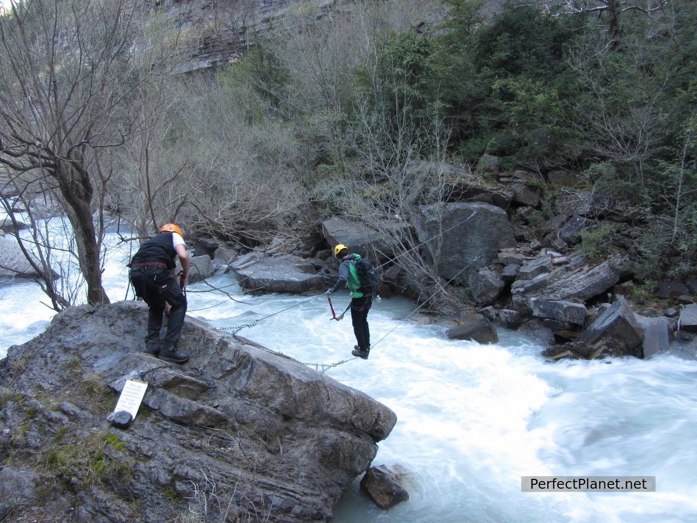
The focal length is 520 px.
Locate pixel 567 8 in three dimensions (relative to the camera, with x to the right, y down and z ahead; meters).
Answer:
(7.66, -8.84, 18.23)

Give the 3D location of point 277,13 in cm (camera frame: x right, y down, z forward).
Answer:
(-418, -1460, 3062)

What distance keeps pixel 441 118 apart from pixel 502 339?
881 cm

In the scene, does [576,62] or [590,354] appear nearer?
[590,354]

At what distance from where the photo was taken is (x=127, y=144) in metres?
11.2

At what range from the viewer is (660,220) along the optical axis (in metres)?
11.5

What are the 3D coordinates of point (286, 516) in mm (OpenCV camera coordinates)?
(-558, 2278, 4656)

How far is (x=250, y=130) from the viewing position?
19.3m

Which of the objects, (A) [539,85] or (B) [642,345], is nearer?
(B) [642,345]

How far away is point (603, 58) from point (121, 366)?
15.4 metres

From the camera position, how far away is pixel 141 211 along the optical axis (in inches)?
414

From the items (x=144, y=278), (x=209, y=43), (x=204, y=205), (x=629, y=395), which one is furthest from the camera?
(x=209, y=43)

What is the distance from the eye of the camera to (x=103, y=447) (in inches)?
174

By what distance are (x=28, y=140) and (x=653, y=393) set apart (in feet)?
32.4

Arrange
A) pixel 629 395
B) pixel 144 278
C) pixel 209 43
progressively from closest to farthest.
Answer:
pixel 144 278 → pixel 629 395 → pixel 209 43

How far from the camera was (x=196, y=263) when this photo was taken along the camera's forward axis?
16.1 m

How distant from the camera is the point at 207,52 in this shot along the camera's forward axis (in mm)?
30328

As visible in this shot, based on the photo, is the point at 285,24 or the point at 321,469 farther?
the point at 285,24

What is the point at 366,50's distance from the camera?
18094 millimetres

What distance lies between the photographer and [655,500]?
5.80m

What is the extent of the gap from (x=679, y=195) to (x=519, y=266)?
11.8 feet

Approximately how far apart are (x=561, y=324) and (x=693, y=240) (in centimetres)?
310

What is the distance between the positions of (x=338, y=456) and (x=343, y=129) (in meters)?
14.8
